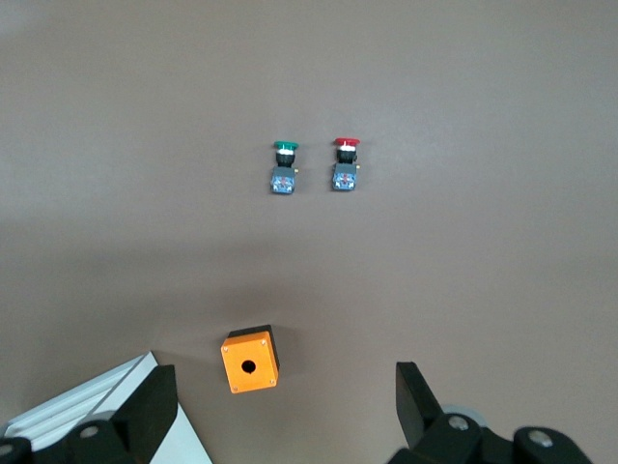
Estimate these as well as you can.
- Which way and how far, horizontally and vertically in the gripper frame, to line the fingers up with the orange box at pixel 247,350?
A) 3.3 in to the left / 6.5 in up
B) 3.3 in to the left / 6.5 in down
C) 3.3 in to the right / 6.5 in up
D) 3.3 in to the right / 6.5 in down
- B
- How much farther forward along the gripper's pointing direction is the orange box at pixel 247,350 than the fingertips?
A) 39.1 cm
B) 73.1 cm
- A
